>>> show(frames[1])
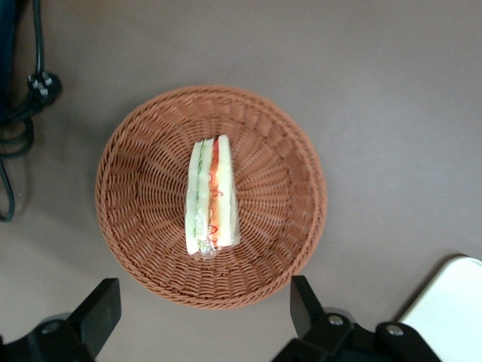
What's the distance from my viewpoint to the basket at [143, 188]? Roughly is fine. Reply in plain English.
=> The basket at [143, 188] lies at roughly 41 centimetres from the camera.
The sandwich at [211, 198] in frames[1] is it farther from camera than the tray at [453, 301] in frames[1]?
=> no
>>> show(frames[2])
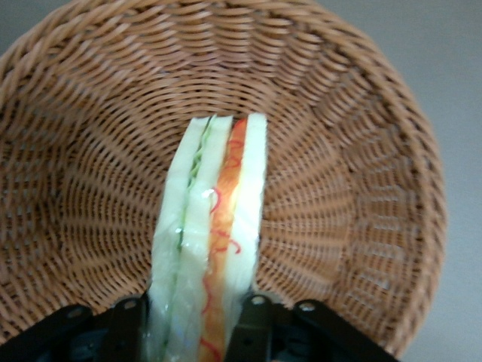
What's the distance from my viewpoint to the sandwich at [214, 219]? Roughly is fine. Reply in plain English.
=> The depth of the sandwich at [214, 219] is 14 centimetres.
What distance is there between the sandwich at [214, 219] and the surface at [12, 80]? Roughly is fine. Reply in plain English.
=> The distance from the sandwich at [214, 219] to the surface at [12, 80] is 13 centimetres.
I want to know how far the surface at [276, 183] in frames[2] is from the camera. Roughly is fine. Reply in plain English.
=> From the lens, the surface at [276, 183] in frames[2] is about 21 centimetres away.
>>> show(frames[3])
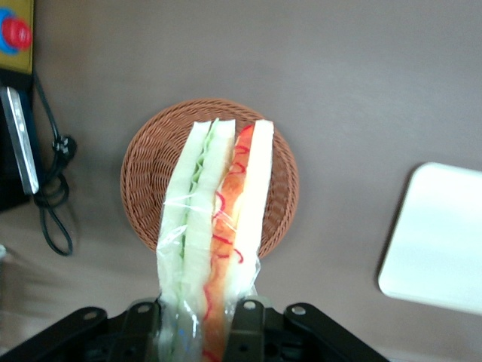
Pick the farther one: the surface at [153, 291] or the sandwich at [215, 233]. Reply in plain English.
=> Checking the surface at [153, 291] against the sandwich at [215, 233], the farther from the camera turns out to be the surface at [153, 291].
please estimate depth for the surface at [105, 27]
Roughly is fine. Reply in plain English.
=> In camera coordinates, the surface at [105, 27] has a depth of 48 centimetres.
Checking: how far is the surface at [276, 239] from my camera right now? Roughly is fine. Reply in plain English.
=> In camera coordinates, the surface at [276, 239] has a depth of 50 centimetres.
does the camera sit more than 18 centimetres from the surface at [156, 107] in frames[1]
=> yes
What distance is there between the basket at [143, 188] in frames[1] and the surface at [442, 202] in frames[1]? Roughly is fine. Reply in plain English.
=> The basket at [143, 188] in frames[1] and the surface at [442, 202] in frames[1] are 43 centimetres apart.
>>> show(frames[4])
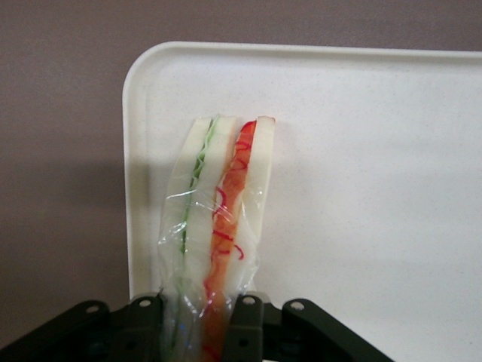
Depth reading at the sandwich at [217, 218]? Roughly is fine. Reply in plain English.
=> From the look of it, the sandwich at [217, 218] is 15 centimetres from the camera.
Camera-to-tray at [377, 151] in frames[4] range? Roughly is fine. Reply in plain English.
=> The distance from the camera to the tray at [377, 151] in frames[4] is 19 centimetres.
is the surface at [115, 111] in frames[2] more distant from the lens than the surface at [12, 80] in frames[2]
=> yes
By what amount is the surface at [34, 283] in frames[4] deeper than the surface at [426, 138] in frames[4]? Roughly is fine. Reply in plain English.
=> The distance from the camera to the surface at [34, 283] in frames[4] exceeds that to the surface at [426, 138] in frames[4] by 4 centimetres.
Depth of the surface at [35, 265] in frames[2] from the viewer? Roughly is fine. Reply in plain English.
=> The camera sees the surface at [35, 265] in frames[2] at a depth of 20 centimetres.
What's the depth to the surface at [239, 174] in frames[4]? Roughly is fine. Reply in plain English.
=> The camera sees the surface at [239, 174] in frames[4] at a depth of 16 centimetres.
